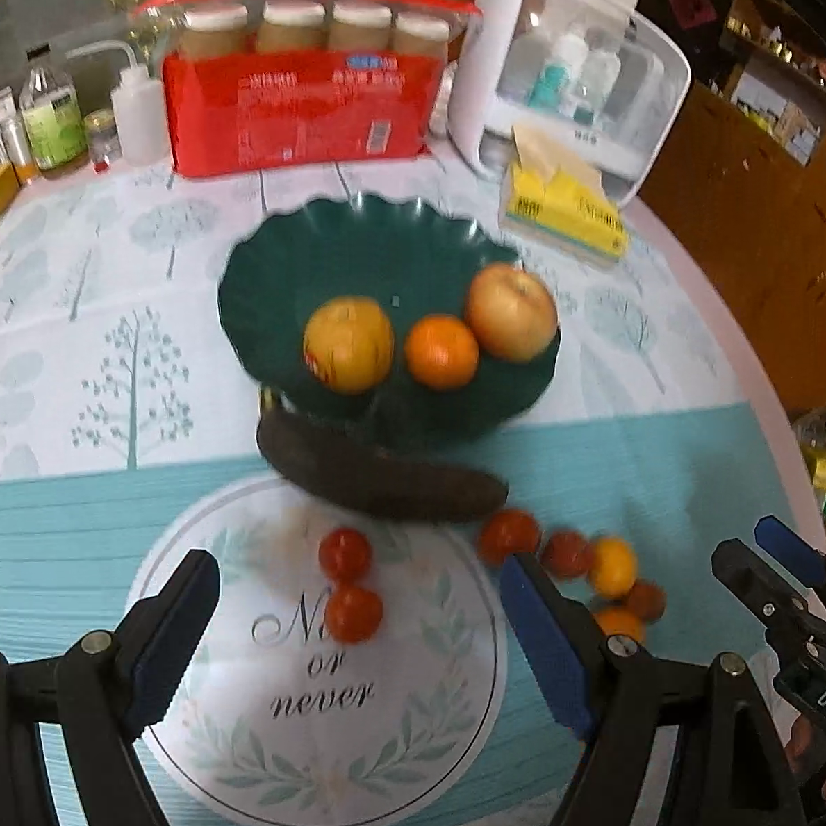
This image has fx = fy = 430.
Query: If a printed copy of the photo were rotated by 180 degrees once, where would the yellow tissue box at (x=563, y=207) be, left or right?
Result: left
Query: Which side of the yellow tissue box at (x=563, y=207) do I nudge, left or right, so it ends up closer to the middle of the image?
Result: right
